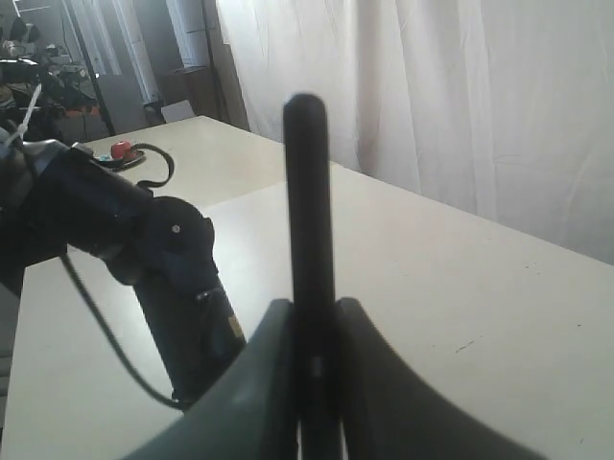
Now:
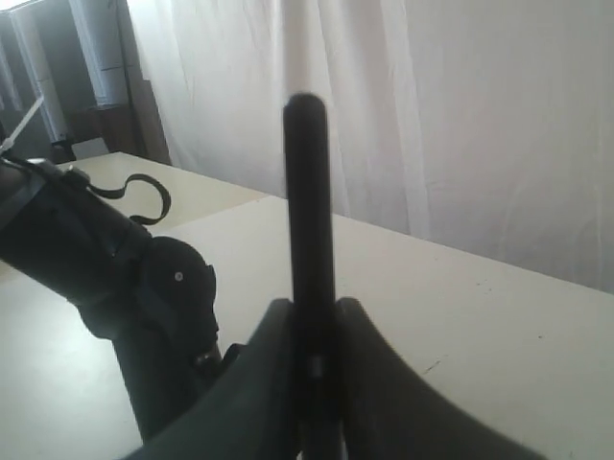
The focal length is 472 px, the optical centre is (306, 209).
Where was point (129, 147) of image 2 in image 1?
[211, 110]
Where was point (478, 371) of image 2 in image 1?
[512, 353]
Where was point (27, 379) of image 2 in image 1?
[119, 325]
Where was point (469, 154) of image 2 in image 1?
[537, 131]
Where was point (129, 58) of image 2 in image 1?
[211, 22]
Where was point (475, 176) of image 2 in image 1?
[542, 154]
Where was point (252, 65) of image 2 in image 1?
[324, 32]
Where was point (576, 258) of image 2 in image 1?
out of view
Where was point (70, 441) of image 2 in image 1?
[151, 379]
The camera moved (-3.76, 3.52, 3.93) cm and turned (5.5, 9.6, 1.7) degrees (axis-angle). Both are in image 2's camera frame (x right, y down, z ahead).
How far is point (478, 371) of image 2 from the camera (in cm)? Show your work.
Same point in image 1: (512, 353)
Lens distortion: small
Without the rotation = (512, 353) rotated by (-5.5, -9.6, -1.7) degrees = (433, 389)
Disparity in x = 433 - 478 = -45 px
Pixels from centre = 433 - 306 = 127 px
Depth = (focal length * move right - pixels from centre * move ahead) / disparity = (472 * (-3.76) - 127 * 3.93) / (-45) = (-1774.72 - 499.11) / (-45) = -2273.83 / (-45) = 50.5 cm
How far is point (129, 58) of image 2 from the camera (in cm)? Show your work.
Same point in image 1: (211, 22)
Lens distortion: small
Without the rotation = (211, 22) rotated by (-5.5, -9.6, -1.7) degrees = (125, 69)
Disparity in y = 69 - 58 = 11 px
Pixels from centre = 69 - 209 = -140 px
Depth = (focal length * move down - pixels from centre * move ahead) / disparity = (472 * 3.52 - (-140) * 3.93) / 11 = (1661.44 - (-550.2)) / 11 = 2211.64 / 11 = 201.1 cm
